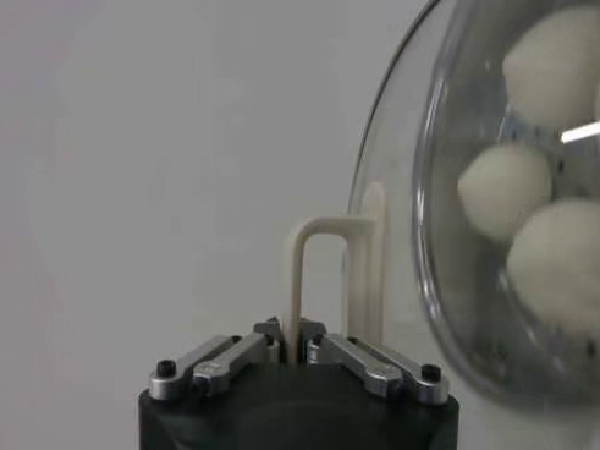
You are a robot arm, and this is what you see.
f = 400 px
the depth at the point at (11, 421) (inches)?
18.6 inches
Estimate how far from the lens the point at (84, 105) is. Measure in inches.
20.1 inches
In three-dimensional space, how far apart are the point at (84, 105) and the point at (56, 331) (inches)?
11.6 inches
How much distance separates the camera from the point at (256, 118) (inches)?
20.7 inches
How far away from the viewer does the point at (56, 331) sit (inches)?
18.8 inches
Estimate the camera's range to the point at (268, 179). Measure in inches.
20.4 inches
